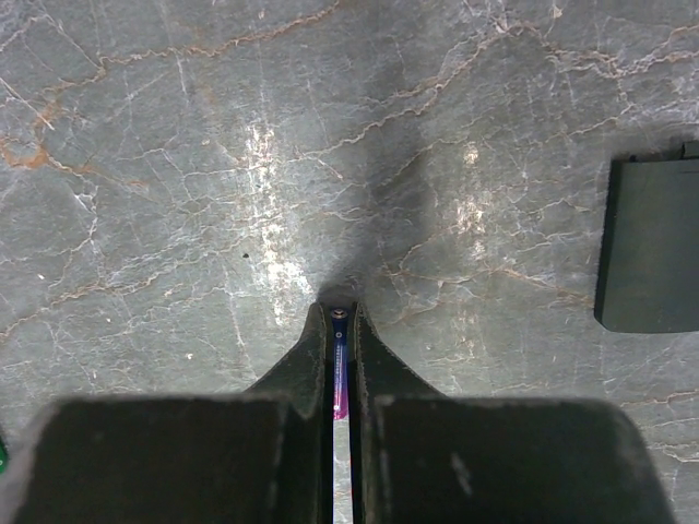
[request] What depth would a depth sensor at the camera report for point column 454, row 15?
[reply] 0.117 metres or so.
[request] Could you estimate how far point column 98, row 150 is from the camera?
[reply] About 0.140 metres.
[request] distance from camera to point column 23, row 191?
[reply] Estimated at 0.148 metres.
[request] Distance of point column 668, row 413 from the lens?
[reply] Somewhere near 0.155 metres.
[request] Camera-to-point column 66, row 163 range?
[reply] Point column 66, row 163 sits about 0.143 metres away.
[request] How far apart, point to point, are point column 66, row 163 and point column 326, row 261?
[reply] Approximately 0.094 metres.
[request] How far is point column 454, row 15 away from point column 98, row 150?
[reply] About 0.118 metres, straight-line.
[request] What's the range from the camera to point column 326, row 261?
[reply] Maybe 0.147 metres.
